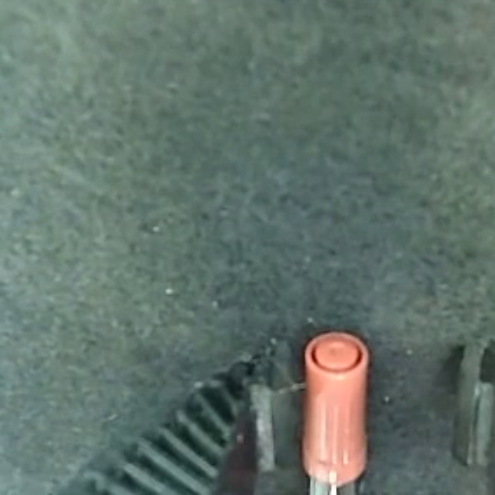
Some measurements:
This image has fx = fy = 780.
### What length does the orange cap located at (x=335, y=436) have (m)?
0.024

